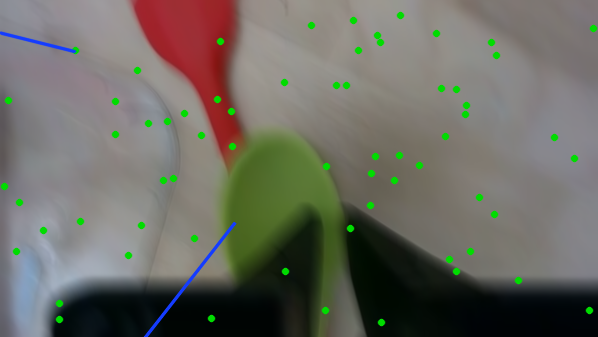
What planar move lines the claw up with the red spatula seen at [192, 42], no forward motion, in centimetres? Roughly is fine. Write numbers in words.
left six centimetres, up six centimetres

